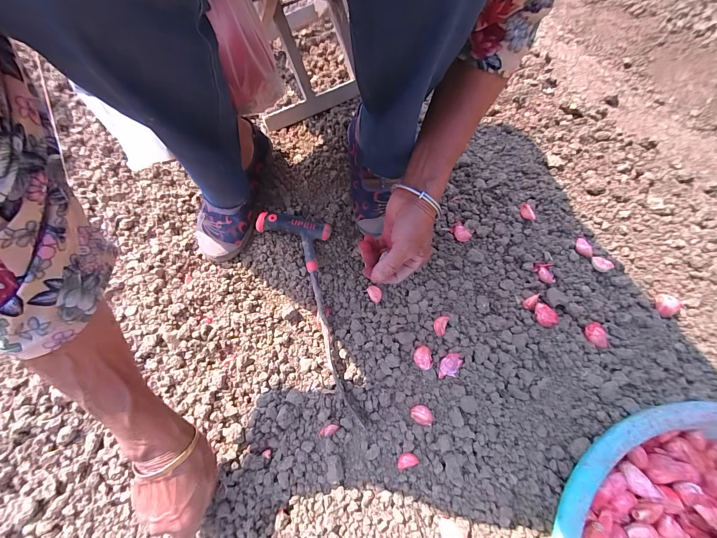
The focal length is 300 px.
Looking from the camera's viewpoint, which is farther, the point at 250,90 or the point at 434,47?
the point at 250,90

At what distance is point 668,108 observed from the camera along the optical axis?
65.5 cm

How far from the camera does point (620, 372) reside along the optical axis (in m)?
0.400

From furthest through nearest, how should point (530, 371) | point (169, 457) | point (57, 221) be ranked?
point (530, 371) → point (169, 457) → point (57, 221)

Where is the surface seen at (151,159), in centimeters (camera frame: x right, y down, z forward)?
(-30.2, -16.0, 44.1)

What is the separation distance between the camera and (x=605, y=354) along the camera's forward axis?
0.407 m

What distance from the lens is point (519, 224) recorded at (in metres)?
0.485

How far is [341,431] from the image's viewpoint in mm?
399

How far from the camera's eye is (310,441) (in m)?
0.395

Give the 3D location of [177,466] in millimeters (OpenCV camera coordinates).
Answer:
(-173, 188, 289)

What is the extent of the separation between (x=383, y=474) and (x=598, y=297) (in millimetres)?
390

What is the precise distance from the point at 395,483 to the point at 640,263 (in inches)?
18.60

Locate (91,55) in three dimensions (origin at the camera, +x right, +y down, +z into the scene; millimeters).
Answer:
(-147, -118, 167)

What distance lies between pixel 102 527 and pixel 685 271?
0.858 meters

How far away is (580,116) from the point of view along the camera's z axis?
0.578 m

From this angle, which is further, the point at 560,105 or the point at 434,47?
the point at 560,105

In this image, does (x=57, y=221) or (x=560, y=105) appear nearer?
(x=57, y=221)

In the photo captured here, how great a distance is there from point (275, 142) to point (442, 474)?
599 millimetres

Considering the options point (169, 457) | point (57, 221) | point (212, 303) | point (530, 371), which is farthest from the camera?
point (212, 303)

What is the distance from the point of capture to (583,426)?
0.383m

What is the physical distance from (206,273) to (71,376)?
0.874 ft

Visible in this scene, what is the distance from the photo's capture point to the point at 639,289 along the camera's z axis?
0.441 metres

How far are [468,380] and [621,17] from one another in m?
0.938
